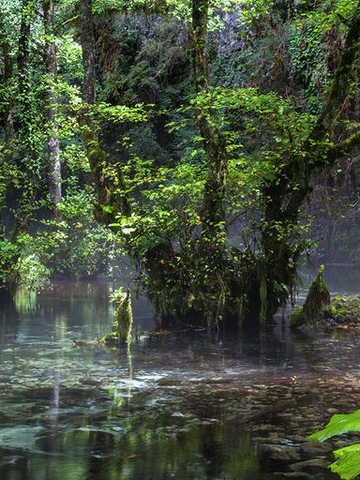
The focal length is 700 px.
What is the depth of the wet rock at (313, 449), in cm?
784.0
